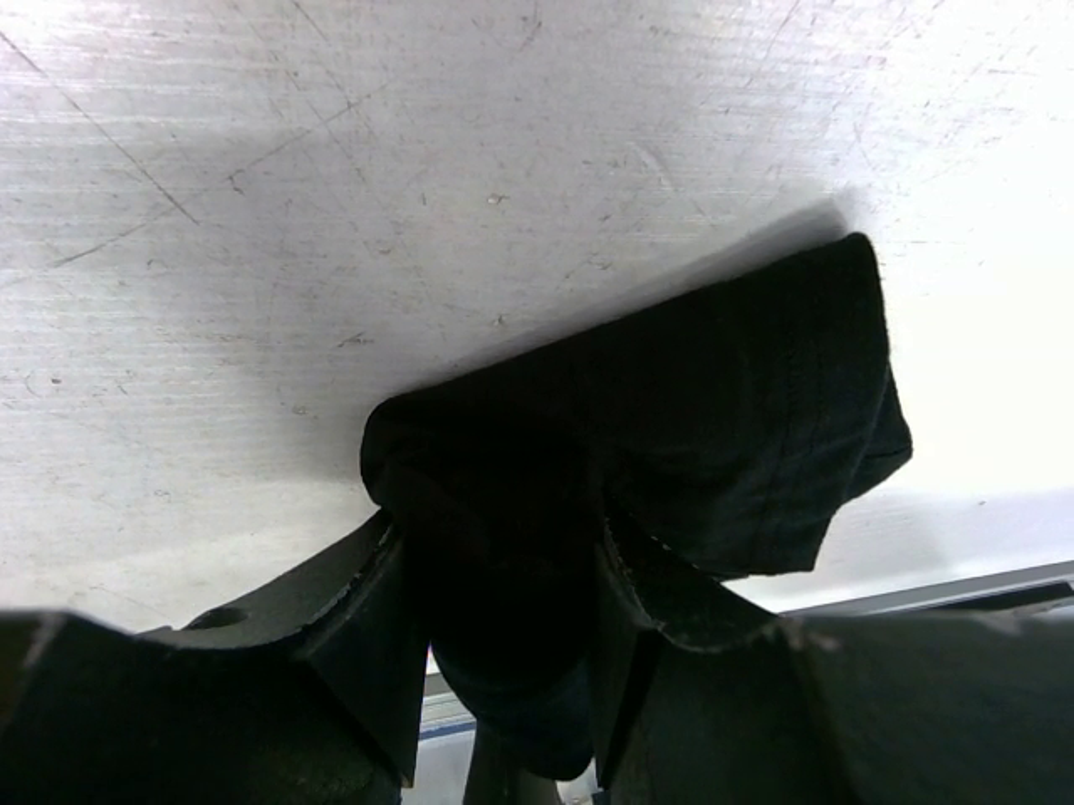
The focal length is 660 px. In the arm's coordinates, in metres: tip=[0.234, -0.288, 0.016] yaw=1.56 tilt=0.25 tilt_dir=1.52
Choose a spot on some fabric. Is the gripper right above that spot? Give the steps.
Fabric: pixel (729, 411)
Where the gripper would land: (511, 485)
Error right in the image ~ 0.042 m
Error up in the image ~ 0.028 m
Image right, in the arm's axes = (cos(yaw), sin(yaw)) = (cos(1.56), sin(1.56)) = (0.011, 1.000)
Image up, in the arm's axes = (-sin(yaw), cos(yaw)) = (-1.000, 0.011)
Move = error right * image right + error up * image up = 0.042 * (0.011, 1.000) + 0.028 * (-1.000, 0.011) = (-0.028, 0.042) m
Goal = tip + move = (0.234, -0.288) + (-0.028, 0.042) = (0.206, -0.246) m
Distance to move = sqrt((-0.028)**2 + 0.042**2) = 0.050 m
Lined up (within 0.02 m)? 0.050 >= 0.02, so no
